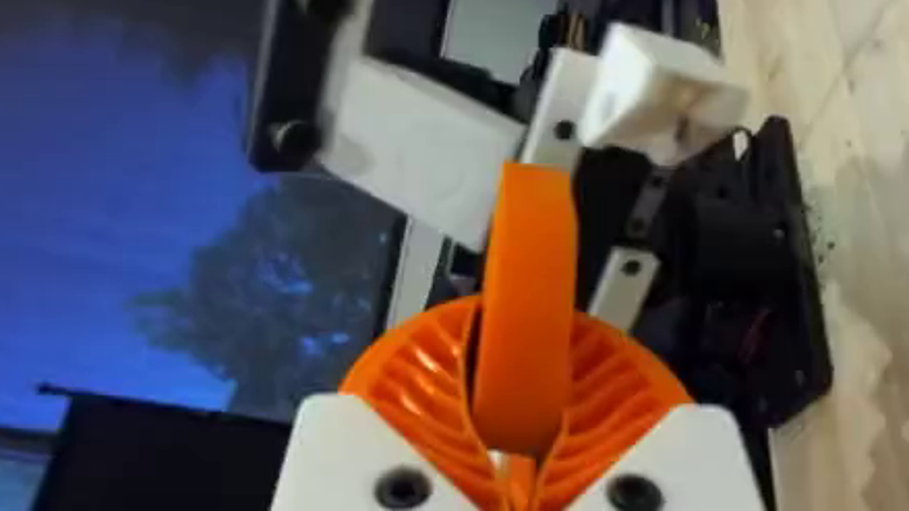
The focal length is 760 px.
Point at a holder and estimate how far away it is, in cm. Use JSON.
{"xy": [655, 85], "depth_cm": 23.4}
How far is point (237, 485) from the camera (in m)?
1.733
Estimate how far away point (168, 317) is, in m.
2.105
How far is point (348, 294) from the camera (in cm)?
224.6
